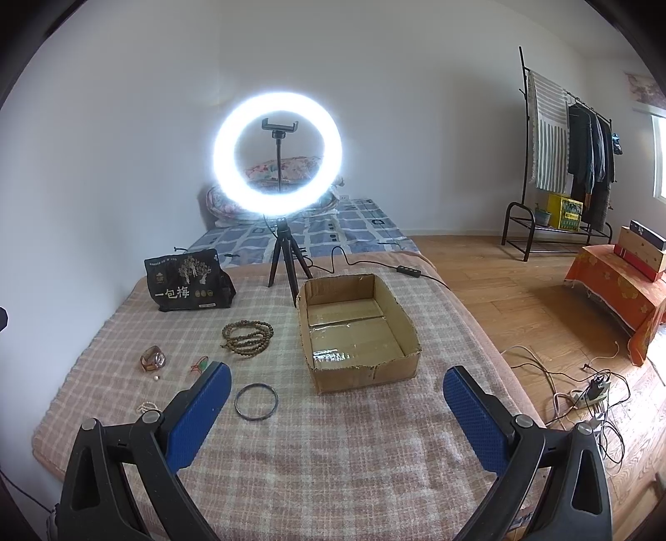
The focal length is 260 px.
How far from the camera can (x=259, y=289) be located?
668mm

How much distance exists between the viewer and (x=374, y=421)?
324 mm

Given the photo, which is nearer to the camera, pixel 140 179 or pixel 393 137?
pixel 140 179

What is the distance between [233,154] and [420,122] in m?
1.652

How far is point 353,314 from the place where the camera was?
0.538 m

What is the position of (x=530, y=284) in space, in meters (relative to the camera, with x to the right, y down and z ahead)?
(1.182, -0.030, 1.224)

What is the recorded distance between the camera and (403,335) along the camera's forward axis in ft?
1.422

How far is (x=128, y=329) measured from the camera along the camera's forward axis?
1.691 ft

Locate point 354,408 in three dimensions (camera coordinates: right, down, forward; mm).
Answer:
(29, 175, 346)

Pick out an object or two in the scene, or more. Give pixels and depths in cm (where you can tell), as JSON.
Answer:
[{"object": "tripod", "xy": [277, 153]}, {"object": "clothes rack", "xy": [570, 157]}, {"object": "brown beads", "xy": [247, 336], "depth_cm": 49.9}, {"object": "dark bangle", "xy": [256, 402]}, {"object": "box", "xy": [358, 328], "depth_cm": 49.9}]

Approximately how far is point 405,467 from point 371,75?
2.024m

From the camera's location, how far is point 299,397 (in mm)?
369

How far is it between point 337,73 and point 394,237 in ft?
4.381

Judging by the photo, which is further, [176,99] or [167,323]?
[176,99]

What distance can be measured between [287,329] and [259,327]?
63mm

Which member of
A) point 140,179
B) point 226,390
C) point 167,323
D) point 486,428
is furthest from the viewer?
point 140,179

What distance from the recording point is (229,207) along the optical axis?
126.6 centimetres

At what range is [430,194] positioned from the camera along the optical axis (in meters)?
1.807
